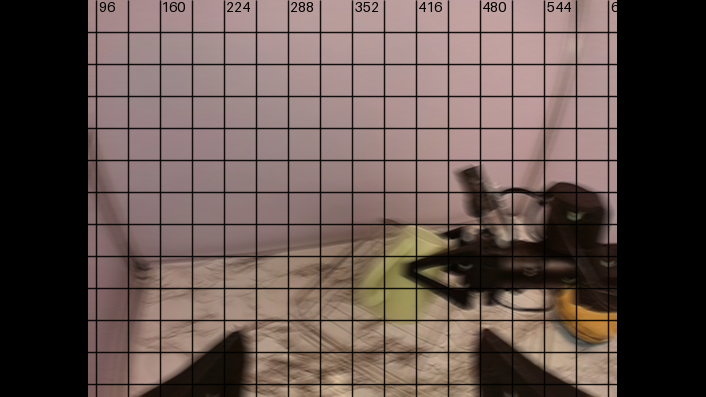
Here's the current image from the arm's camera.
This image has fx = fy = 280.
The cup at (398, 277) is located 8 inches from the end effector's fingertips.
